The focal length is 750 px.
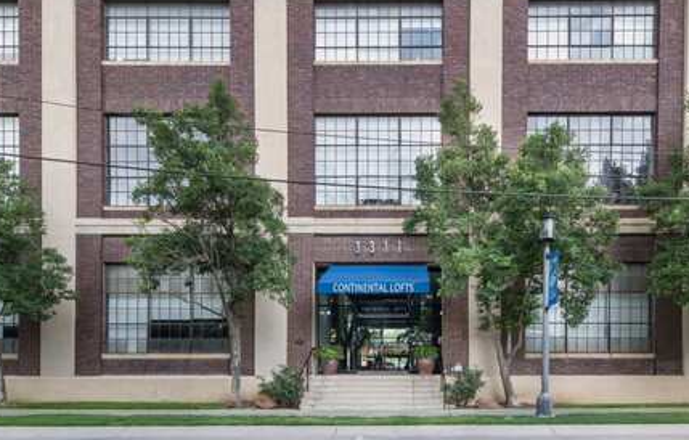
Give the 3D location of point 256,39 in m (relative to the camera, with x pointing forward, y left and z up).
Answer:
(24.39, 2.87, 5.88)

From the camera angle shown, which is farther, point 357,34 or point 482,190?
point 357,34

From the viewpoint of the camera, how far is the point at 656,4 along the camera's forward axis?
24194mm

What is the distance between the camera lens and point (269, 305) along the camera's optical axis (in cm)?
2384

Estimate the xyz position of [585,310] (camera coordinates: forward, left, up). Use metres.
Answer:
(20.52, -6.68, -2.52)

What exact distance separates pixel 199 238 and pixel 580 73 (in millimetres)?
13202

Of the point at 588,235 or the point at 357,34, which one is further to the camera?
the point at 357,34

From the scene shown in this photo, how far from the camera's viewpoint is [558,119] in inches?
950

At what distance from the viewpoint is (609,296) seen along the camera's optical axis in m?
23.8

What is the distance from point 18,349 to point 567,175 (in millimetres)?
17761

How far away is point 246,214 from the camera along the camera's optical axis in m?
20.7

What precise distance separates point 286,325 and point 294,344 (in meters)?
0.66

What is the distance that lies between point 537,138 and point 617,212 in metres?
3.76

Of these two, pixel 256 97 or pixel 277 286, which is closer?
pixel 277 286

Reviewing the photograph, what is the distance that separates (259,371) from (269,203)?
599cm

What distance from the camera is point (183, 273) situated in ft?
79.5

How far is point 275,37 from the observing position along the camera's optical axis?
79.9ft

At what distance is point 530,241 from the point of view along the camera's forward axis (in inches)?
792

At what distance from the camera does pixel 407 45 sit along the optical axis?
81.4 ft

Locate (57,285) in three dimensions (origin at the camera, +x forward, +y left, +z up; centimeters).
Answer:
(2241, 846, -191)

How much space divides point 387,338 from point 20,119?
14.1 metres
